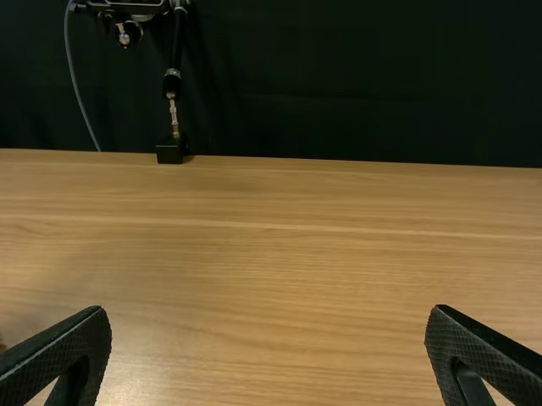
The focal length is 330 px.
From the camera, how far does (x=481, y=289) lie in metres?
0.325

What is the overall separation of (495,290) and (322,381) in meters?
0.210

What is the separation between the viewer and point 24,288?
0.325 meters

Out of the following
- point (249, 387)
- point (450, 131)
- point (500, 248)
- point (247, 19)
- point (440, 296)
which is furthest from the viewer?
point (450, 131)

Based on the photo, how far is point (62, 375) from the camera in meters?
0.080

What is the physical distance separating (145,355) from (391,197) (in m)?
0.391

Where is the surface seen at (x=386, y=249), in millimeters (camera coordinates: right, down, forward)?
(140, 53, 381)

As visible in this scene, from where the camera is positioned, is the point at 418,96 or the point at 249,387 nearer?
the point at 249,387

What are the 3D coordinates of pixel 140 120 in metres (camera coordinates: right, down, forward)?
(-0.269, -0.181, 0.703)

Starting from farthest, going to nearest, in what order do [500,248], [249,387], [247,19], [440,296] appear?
[247,19]
[500,248]
[440,296]
[249,387]

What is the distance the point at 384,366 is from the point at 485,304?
0.435ft

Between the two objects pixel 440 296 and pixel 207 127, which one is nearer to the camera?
pixel 440 296

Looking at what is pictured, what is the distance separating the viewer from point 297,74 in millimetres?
632

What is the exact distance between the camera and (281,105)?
2.176 ft

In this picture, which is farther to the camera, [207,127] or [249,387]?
[207,127]

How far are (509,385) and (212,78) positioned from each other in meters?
0.675

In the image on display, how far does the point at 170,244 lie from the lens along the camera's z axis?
0.387m

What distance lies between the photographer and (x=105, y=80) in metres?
0.669

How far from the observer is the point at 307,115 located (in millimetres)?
666

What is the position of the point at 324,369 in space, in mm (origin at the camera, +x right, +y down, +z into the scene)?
(45, 127, 251)

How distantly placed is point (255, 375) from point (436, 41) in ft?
2.027

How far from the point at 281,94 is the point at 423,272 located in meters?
0.444

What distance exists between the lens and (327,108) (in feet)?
2.149
